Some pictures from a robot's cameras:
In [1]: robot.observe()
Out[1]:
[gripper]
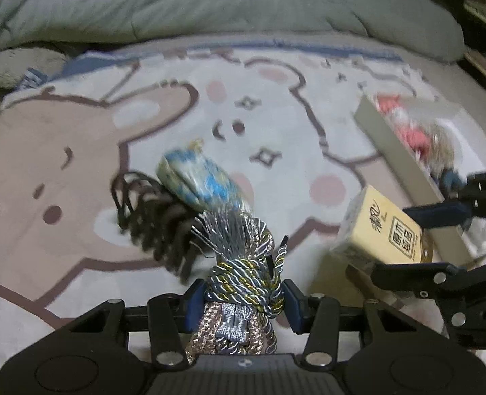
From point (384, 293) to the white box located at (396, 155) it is 7 inches.
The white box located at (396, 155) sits 11 inches from the camera.
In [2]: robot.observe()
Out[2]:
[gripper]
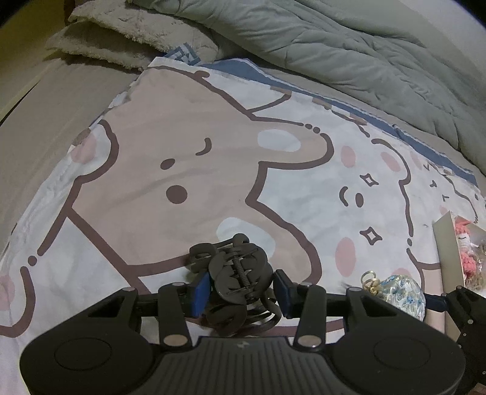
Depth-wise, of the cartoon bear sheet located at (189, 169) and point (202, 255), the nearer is point (202, 255).
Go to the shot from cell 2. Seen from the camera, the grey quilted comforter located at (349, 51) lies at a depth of 17 inches.
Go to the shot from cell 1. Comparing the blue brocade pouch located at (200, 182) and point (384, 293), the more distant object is point (384, 293).
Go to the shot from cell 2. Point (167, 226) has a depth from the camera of 9 inches.
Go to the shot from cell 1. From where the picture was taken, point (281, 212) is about 9 inches away.
